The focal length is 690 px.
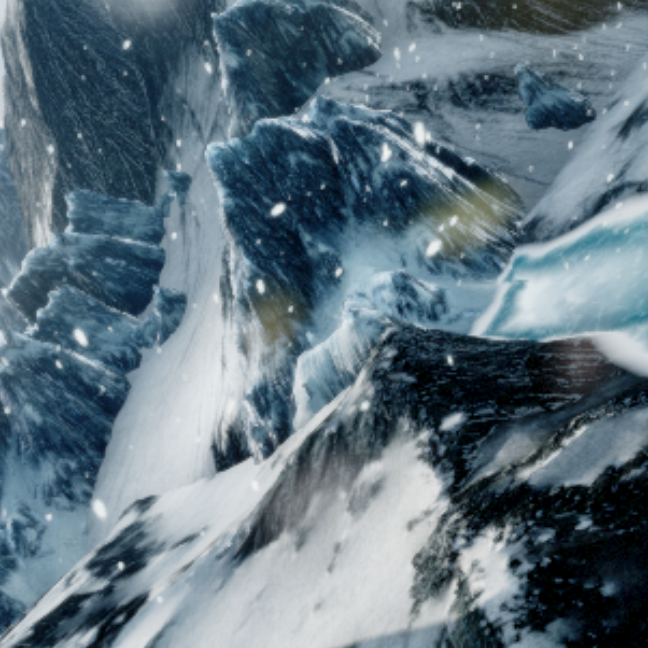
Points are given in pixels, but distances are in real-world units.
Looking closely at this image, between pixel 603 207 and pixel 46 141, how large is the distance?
34287mm

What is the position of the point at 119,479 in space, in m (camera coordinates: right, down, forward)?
(-5.71, 4.43, 20.37)

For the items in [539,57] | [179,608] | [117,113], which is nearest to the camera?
[179,608]

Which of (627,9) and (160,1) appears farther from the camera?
(160,1)

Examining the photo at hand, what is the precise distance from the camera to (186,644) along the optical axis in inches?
325

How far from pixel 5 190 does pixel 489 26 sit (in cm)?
6271

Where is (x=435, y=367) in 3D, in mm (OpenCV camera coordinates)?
(1288, 487, 7681)

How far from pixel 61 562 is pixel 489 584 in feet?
59.6

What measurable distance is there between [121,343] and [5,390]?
169 inches

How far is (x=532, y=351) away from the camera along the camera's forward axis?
7519 mm

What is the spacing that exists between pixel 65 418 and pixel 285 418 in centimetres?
1192

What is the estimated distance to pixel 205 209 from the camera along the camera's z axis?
1160 inches

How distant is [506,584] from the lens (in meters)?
3.70

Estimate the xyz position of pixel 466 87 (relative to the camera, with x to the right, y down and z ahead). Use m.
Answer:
(4.07, -6.68, 19.23)

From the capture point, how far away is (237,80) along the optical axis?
23.1 meters

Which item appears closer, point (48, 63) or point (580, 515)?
point (580, 515)

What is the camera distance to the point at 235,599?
8.12m

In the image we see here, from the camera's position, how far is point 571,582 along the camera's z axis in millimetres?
3425

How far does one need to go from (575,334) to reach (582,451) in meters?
3.88

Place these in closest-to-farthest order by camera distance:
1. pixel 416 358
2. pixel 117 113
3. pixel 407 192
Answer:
pixel 416 358
pixel 407 192
pixel 117 113

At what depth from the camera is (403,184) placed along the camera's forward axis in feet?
49.0

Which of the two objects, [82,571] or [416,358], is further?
[82,571]

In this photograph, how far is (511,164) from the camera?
16750 mm
